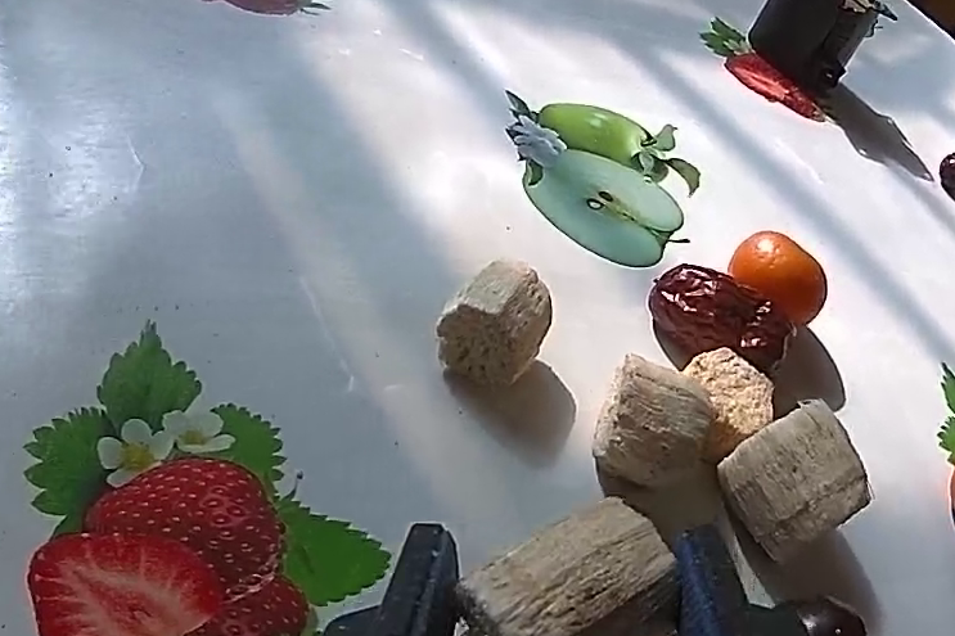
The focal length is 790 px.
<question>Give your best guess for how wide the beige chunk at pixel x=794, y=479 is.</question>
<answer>About 34 millimeters</answer>
